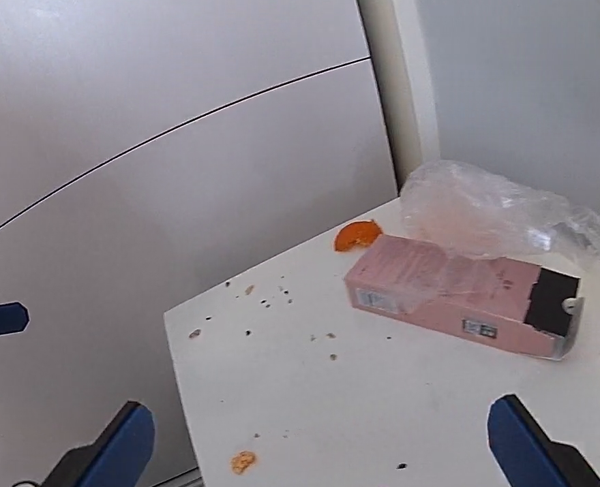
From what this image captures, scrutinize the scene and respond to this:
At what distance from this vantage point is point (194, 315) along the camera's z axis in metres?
0.351

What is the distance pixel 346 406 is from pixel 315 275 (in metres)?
0.142

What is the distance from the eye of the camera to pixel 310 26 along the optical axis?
0.433 m

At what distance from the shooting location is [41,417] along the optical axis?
499 mm

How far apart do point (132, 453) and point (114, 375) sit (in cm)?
54.2

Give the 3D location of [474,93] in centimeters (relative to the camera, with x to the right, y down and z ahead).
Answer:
(17.2, -15.6, 38.0)

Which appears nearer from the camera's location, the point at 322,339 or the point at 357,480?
the point at 357,480

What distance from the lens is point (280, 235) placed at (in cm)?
53.9

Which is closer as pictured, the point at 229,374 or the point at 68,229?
the point at 229,374

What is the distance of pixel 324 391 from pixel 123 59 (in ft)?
1.245

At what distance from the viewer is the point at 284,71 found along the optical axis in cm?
44.8

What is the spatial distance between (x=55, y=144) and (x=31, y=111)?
0.167ft

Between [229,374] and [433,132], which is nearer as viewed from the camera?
[229,374]

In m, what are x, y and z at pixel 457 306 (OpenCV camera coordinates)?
(0.101, 0.039, 0.254)

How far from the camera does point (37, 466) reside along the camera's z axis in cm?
51.0

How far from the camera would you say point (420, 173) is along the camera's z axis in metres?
0.306

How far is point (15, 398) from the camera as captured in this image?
1.532 feet

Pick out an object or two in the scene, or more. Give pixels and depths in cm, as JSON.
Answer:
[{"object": "pink carton", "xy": [460, 294], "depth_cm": 26.0}]
